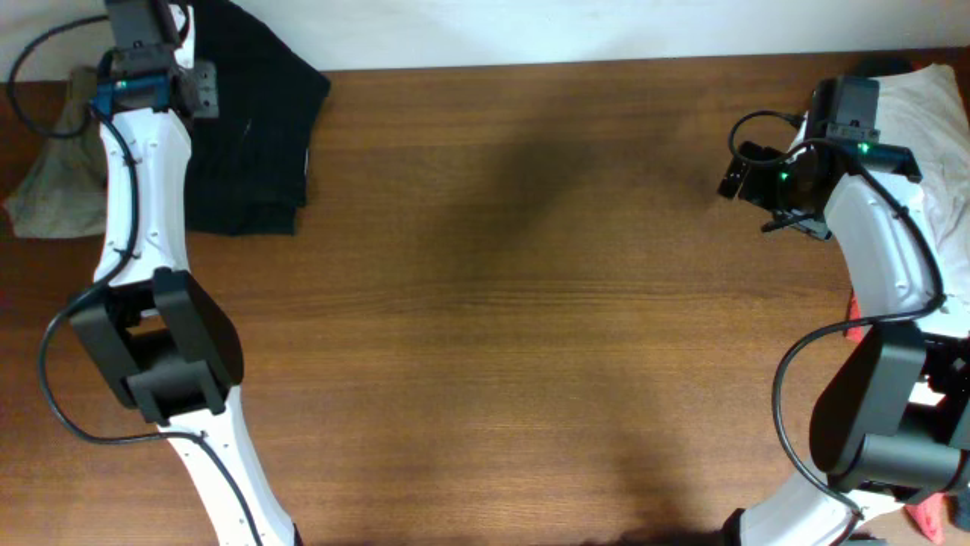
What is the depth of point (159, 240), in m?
0.548
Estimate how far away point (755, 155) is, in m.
0.811
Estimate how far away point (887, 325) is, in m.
0.469
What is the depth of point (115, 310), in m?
0.555
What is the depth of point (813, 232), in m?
0.798
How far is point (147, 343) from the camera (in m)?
0.567
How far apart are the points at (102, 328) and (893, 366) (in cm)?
56.4
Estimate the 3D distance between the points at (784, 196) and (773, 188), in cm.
2.7
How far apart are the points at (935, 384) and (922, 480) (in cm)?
7.0
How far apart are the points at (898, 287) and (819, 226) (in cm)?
30.7
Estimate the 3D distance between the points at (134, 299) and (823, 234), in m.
0.728
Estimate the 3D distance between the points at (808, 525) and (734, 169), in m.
0.405
